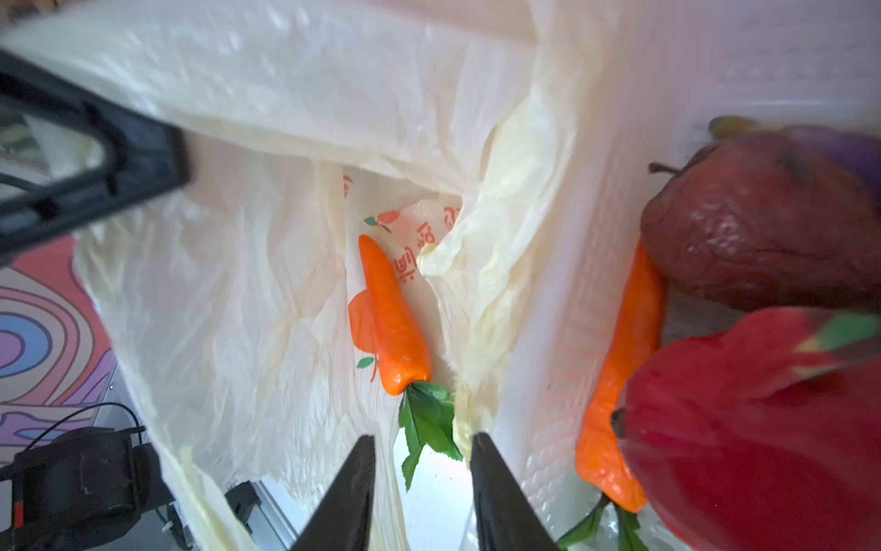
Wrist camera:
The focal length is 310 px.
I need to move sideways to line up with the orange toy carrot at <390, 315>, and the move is 2.4 cm to the left.
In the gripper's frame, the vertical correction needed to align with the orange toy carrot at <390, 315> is 5.4 cm down.
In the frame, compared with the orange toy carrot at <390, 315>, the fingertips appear lower.
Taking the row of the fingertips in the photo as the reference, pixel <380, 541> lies below it.
